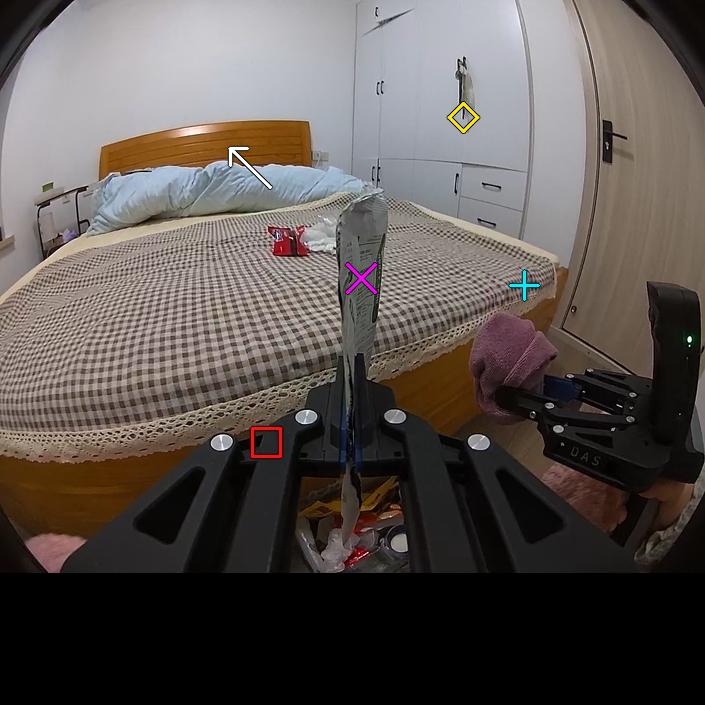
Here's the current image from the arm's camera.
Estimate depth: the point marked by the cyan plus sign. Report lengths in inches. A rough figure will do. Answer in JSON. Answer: {"value_in": 17}
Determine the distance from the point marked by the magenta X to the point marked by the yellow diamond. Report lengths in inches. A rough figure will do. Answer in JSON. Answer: {"value_in": 65}
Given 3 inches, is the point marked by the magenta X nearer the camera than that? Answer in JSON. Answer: {"value": false}
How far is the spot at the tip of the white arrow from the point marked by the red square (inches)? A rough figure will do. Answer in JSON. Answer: {"value_in": 88}
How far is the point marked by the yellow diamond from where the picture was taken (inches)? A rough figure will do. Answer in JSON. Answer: {"value_in": 48}
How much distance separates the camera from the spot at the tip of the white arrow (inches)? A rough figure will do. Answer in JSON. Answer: {"value_in": 68}
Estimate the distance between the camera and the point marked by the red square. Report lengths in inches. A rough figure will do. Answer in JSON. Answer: {"value_in": 3}
